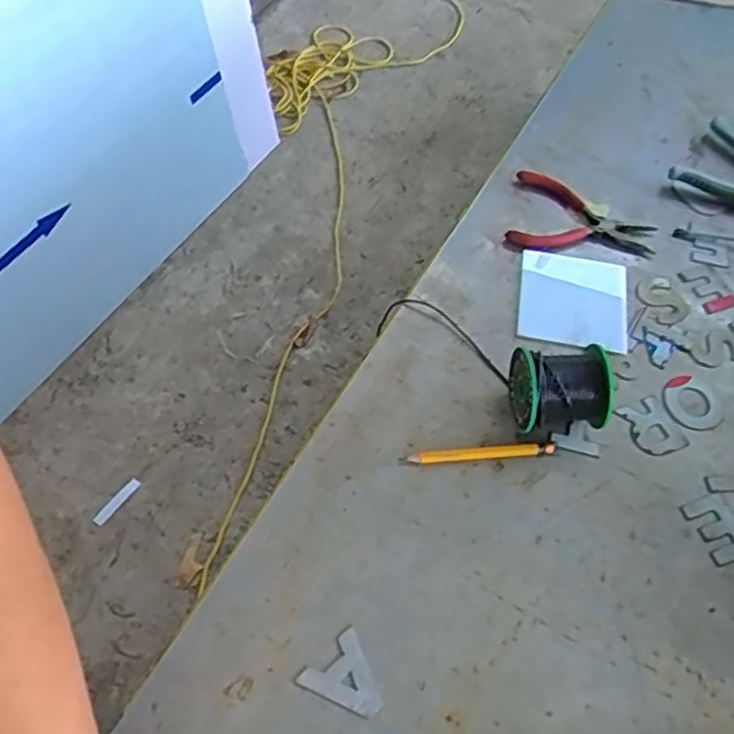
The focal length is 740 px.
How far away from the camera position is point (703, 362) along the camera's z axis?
2.291 feet

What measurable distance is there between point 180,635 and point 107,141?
1204 millimetres

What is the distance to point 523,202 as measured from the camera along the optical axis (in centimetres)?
79.9

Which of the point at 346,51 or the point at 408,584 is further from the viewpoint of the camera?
the point at 346,51

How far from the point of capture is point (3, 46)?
1320mm

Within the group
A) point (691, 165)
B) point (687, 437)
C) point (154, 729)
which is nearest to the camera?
point (154, 729)

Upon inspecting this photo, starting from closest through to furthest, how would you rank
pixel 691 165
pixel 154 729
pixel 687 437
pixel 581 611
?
pixel 154 729
pixel 581 611
pixel 687 437
pixel 691 165

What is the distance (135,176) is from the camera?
5.053 feet

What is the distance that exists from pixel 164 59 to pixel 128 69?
78 mm

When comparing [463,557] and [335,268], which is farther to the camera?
[335,268]

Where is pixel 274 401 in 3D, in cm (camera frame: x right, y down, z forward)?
(-18.7, 7.1, 149.1)

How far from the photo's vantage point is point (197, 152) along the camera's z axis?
1.63 meters

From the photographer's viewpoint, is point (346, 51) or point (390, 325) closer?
point (390, 325)

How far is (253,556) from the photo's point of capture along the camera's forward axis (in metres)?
0.56

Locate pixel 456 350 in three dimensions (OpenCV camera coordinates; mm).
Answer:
(82, -15, 672)

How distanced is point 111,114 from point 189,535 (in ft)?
2.73

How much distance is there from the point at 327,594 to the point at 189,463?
90.8 centimetres

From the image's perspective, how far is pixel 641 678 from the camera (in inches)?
21.05

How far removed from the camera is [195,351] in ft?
5.08

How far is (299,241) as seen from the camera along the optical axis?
169.3cm

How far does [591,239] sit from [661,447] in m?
0.24

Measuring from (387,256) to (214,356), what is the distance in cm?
46.3

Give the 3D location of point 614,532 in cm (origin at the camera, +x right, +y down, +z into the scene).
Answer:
(19.8, 13.2, 59.2)
